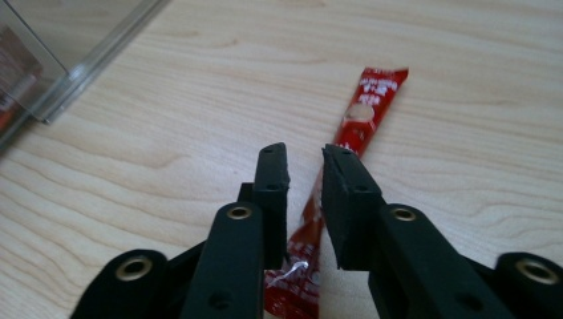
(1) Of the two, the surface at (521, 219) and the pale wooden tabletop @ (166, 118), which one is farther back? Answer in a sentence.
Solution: Ranking the surface at (521, 219) and the pale wooden tabletop @ (166, 118) by depth, the farther comes out as the pale wooden tabletop @ (166, 118).
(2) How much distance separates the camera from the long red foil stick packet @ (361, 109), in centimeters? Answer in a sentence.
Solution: The estimated depth of the long red foil stick packet @ (361, 109) from the camera is 16 centimeters.
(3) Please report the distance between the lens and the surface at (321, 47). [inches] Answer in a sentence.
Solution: Looking through the camera, the surface at (321, 47) is about 8 inches away.
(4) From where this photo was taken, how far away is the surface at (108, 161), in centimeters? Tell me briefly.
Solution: The depth of the surface at (108, 161) is 16 centimeters.
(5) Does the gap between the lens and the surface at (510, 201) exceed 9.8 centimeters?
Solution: Yes.
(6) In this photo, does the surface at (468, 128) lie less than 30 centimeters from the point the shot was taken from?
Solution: Yes.
